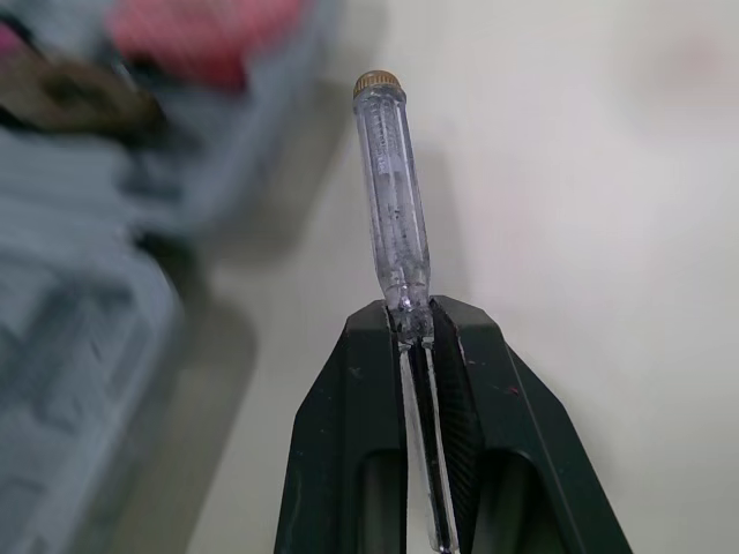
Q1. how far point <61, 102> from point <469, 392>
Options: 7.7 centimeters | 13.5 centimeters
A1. 13.5 centimeters

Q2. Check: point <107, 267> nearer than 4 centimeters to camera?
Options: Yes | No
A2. No

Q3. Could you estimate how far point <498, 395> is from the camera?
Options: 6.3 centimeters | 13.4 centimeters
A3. 6.3 centimeters

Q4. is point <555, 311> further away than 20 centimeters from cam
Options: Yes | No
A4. No

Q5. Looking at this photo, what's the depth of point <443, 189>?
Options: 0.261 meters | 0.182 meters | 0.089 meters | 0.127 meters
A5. 0.127 meters

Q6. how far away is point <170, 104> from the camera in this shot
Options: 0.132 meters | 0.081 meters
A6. 0.132 meters

